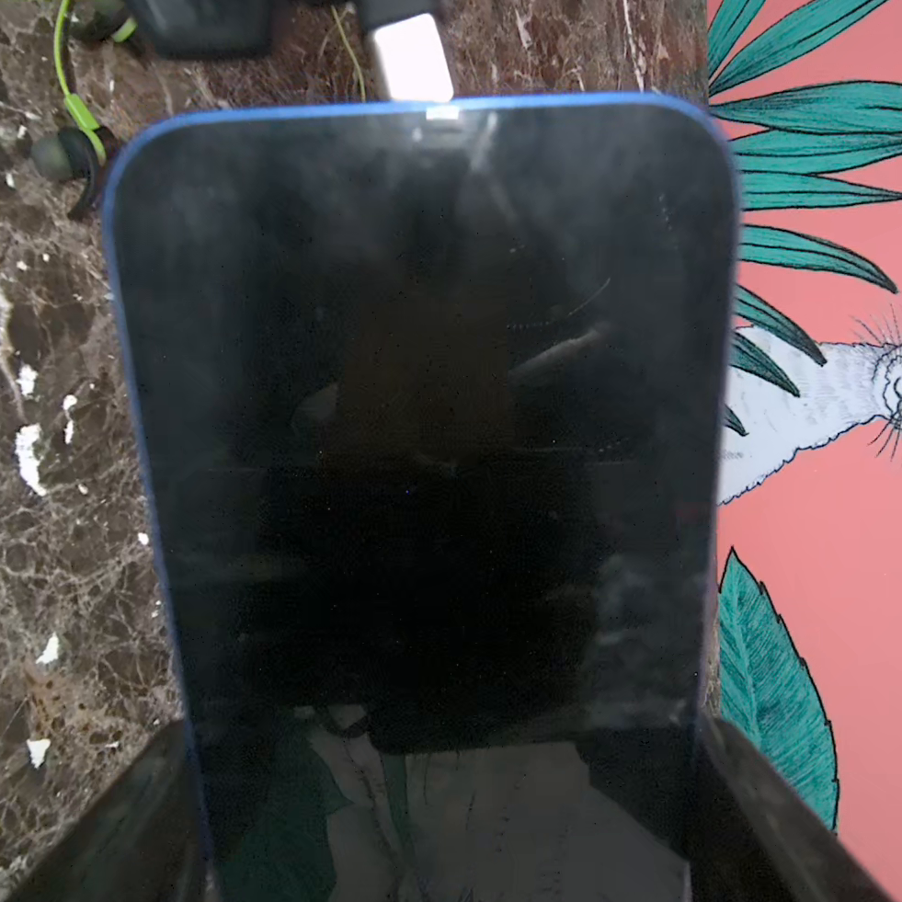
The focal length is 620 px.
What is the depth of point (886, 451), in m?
0.442
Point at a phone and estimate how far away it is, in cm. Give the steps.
Pixel: (426, 302)
Opposite edges: (153, 516), (713, 513)
Span in pixels = √((713 − 153)² + (516 − 513)²) = 560 px
Physical span ≈ 6.9 cm
Distance = focal length × physical span ÷ span in pixels = 620 × 6.9 ÷ 560 = 7.6 cm
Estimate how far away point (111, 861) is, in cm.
6.8
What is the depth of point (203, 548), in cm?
7.6
